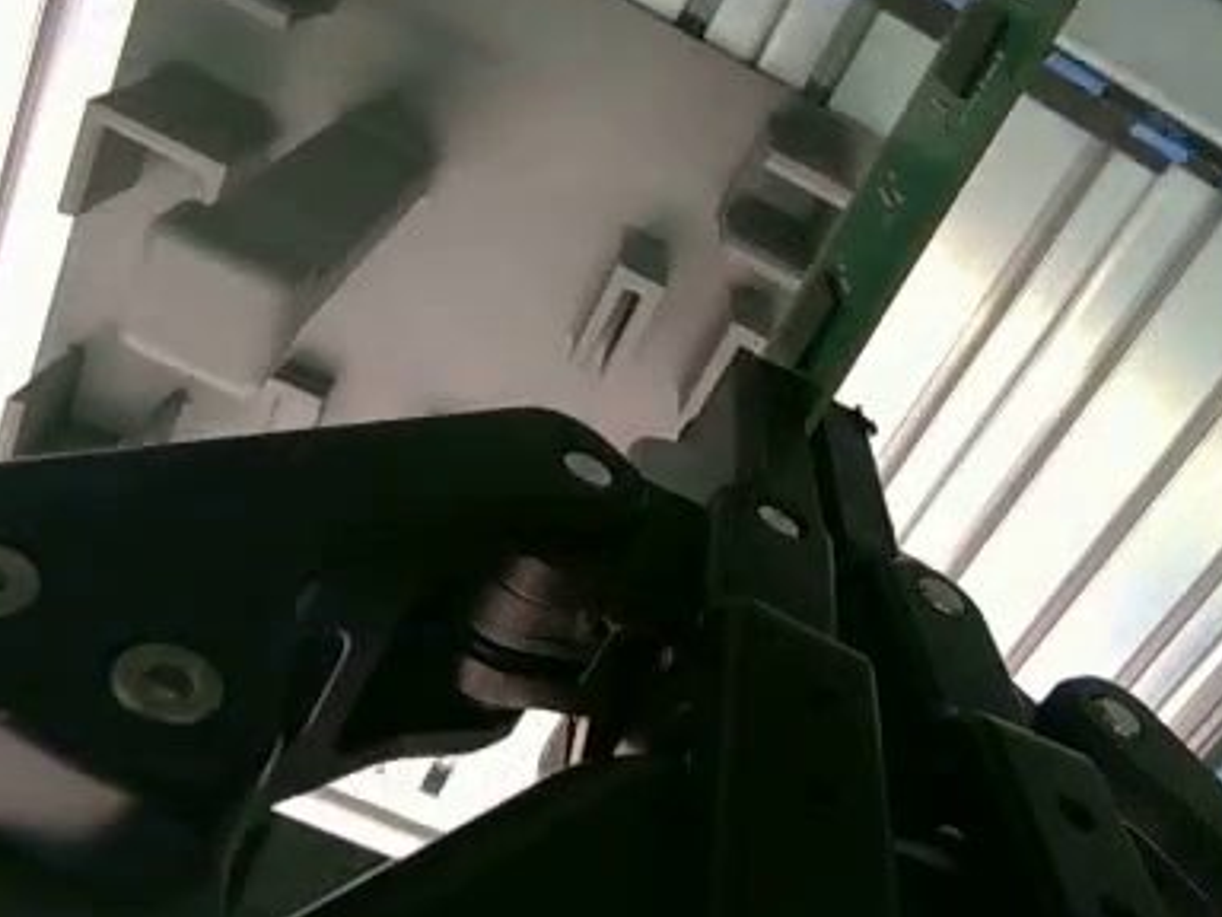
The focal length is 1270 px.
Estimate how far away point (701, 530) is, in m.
0.13
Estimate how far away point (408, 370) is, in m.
0.39
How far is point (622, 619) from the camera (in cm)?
11.5
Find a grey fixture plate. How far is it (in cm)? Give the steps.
Position in the image: (580, 122)
Edge pixels: (112, 93), (729, 314)
Apparent span = sqrt((729 - 112)^2 + (314 - 93)^2) = 655 px
Actual span: about 17.8 cm
Depth = focal length * actual span / apparent span = 1270 * 17.8 / 655 = 34.5 cm
